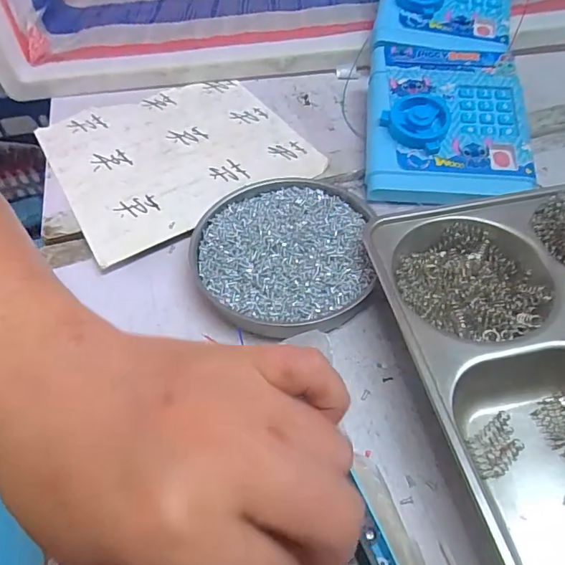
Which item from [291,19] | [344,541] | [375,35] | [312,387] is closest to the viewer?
[344,541]

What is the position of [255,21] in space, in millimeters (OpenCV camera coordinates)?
(-31, -305, 555)

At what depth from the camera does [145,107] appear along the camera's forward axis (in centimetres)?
49.1

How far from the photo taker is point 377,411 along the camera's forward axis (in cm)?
28.4

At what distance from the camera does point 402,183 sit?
0.375 meters

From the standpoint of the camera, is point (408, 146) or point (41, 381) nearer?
point (41, 381)

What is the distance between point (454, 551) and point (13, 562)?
20.5 centimetres

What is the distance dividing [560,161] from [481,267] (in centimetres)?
18.2

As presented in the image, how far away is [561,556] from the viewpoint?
23.2 cm

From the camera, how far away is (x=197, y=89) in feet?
1.687

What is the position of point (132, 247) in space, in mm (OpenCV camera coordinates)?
(-114, -27, 361)

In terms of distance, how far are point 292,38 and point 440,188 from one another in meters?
0.274

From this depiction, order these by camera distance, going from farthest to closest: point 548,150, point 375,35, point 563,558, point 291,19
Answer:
point 291,19 → point 375,35 → point 548,150 → point 563,558

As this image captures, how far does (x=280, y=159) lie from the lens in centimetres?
42.8

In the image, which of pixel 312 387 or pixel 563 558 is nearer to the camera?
pixel 312 387

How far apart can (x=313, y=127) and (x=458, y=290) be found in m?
0.230

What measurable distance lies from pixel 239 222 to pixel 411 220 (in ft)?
0.414

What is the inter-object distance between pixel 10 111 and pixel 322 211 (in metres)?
1.028

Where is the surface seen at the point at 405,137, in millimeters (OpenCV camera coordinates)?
(100, -118, 387)

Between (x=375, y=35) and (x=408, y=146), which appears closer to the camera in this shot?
(x=408, y=146)

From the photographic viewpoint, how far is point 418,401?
28.6 centimetres

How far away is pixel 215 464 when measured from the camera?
13.3cm

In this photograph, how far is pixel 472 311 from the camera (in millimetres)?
299
